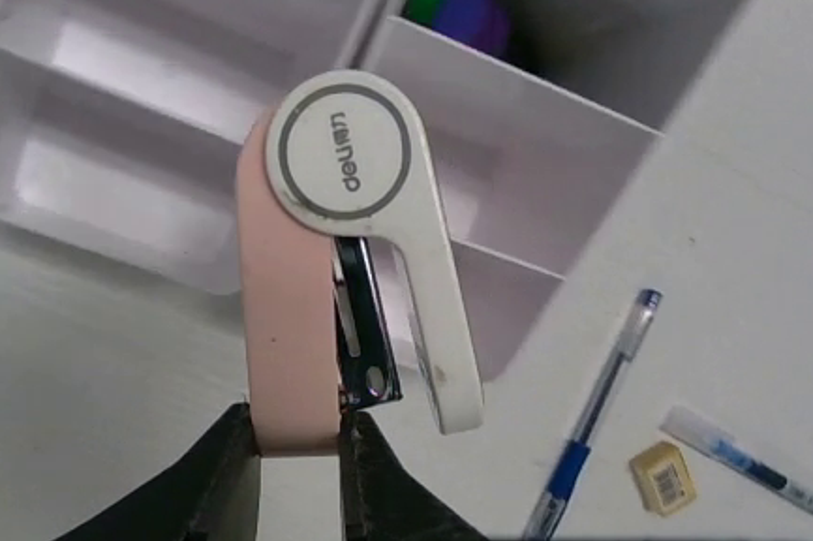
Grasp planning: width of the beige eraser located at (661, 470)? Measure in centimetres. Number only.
2.6
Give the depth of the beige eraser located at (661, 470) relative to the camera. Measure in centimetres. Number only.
37.4
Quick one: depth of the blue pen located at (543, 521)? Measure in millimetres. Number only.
374
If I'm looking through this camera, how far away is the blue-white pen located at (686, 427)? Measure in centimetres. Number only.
38.5
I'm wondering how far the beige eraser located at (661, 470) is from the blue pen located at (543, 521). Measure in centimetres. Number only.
6.6
